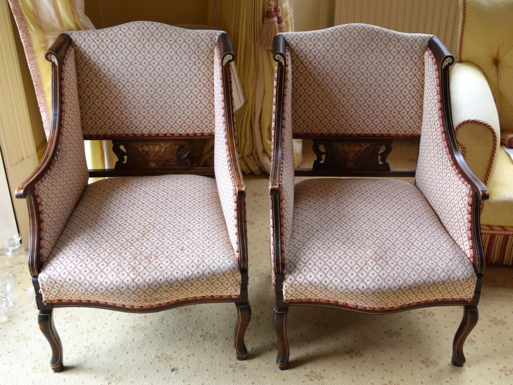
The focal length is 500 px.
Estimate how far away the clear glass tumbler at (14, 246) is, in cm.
197.9
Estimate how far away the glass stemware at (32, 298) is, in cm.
176.8
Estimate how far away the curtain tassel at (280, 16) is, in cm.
220.7
